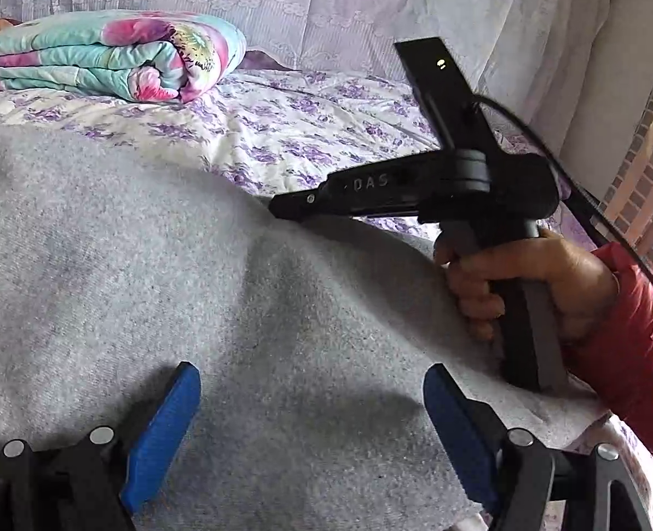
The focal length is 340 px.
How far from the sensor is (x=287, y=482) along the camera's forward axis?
3.53 inches

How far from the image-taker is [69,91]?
11.49 inches

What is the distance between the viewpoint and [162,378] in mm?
103

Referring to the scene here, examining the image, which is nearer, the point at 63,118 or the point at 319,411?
the point at 319,411

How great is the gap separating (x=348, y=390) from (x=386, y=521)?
0.051 m

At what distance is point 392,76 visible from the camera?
0.725 meters

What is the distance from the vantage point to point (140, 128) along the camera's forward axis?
0.260 metres

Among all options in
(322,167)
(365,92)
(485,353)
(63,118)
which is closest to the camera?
(485,353)

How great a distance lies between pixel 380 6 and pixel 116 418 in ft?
2.903

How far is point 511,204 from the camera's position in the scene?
139mm

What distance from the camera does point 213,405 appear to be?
0.108 meters

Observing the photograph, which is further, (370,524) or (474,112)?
(474,112)

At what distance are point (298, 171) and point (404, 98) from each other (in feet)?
1.717

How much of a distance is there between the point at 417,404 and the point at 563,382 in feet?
0.340

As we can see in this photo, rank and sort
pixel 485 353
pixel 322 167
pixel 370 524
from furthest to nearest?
pixel 322 167, pixel 485 353, pixel 370 524

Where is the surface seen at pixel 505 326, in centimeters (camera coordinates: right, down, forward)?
(9.8, 3.2, 16.3)

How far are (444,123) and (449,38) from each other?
752 millimetres

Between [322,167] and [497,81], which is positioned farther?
[497,81]

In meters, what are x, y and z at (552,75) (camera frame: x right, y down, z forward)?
(0.713, -0.601, 0.754)

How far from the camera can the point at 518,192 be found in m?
0.137

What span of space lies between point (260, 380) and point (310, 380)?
19mm

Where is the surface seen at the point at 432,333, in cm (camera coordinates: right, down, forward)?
(5.4, 3.4, 16.1)

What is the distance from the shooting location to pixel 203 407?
10.6 centimetres
